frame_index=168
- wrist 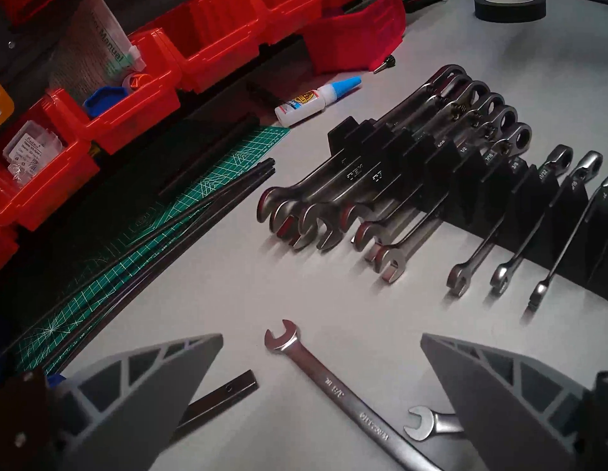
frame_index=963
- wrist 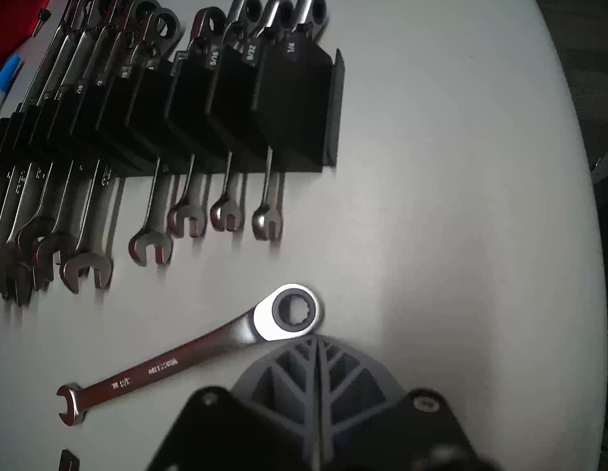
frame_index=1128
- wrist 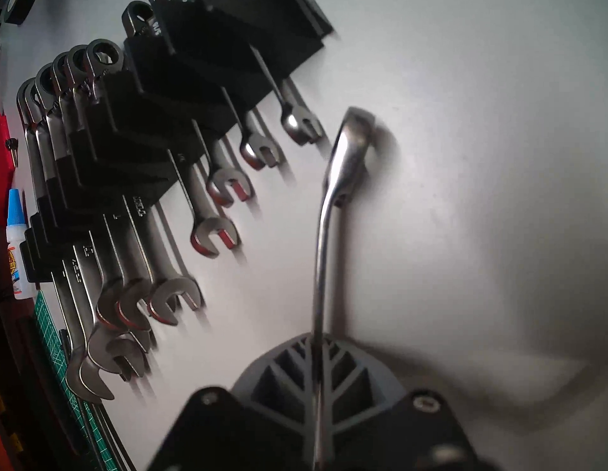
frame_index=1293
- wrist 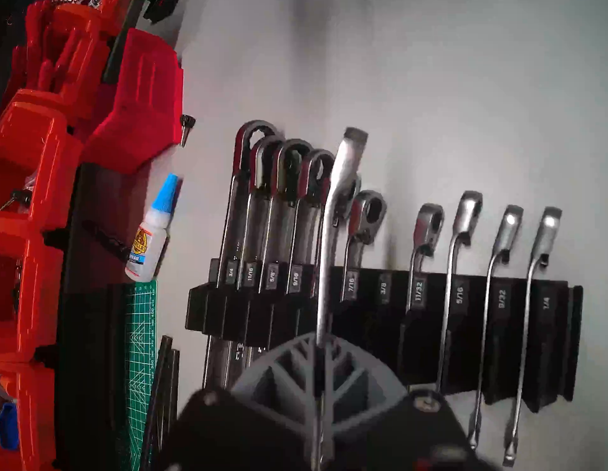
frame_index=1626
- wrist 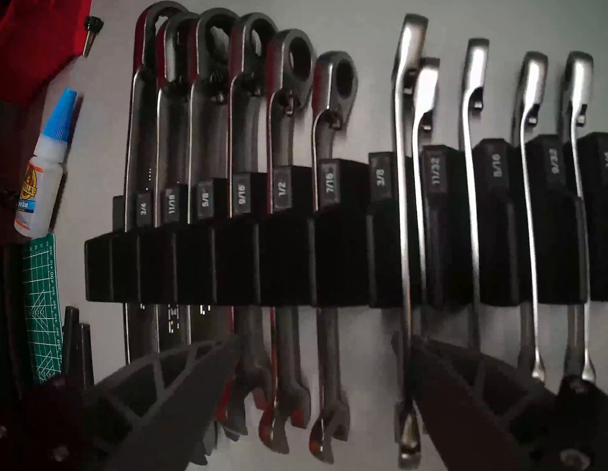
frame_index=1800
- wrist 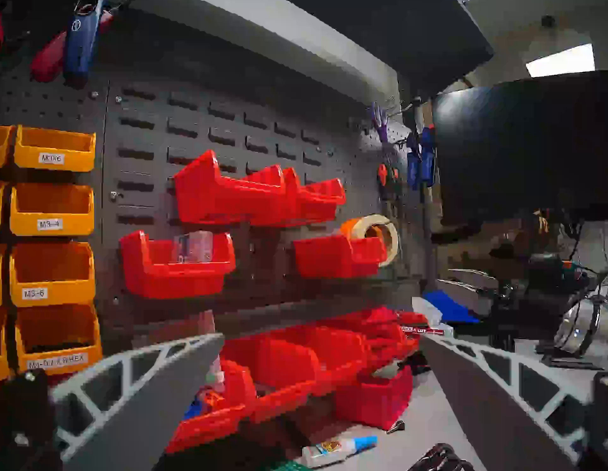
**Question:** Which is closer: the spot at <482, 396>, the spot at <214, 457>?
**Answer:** The spot at <482, 396>.

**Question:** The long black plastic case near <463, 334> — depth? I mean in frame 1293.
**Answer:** 13.2 cm.

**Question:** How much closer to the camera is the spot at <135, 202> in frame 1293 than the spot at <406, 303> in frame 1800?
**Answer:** 60.7 cm.

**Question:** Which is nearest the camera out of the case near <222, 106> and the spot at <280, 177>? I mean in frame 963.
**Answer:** The case near <222, 106>.

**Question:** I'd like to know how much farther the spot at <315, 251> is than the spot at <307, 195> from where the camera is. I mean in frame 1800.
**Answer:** 12.2 cm.

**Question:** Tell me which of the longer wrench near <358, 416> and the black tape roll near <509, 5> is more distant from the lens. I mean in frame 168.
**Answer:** The black tape roll.

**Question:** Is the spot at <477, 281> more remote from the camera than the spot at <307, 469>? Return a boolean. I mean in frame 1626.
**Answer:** False

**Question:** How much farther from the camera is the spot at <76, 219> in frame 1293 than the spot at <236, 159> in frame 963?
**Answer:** 31.9 cm.

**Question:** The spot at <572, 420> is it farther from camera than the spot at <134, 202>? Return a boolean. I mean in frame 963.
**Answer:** False

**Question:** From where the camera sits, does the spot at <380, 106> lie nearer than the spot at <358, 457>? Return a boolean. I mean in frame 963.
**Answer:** False

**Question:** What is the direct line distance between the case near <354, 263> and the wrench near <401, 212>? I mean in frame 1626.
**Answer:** 2.3 cm.

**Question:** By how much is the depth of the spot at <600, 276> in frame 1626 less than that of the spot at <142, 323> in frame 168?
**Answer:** 16.3 cm.

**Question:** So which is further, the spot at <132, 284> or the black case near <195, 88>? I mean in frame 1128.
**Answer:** The spot at <132, 284>.

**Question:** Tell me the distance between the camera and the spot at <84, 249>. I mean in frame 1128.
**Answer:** 17.0 cm.

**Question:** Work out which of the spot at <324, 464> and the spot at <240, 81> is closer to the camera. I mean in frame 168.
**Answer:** The spot at <324, 464>.

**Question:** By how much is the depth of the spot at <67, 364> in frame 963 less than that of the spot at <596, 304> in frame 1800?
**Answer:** 16.5 cm.

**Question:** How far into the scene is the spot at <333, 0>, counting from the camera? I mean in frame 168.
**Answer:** 35.3 cm.

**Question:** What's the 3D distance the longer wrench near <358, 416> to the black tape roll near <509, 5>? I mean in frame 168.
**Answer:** 54.2 cm.

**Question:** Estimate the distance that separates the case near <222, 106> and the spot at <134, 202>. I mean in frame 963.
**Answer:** 8.3 cm.

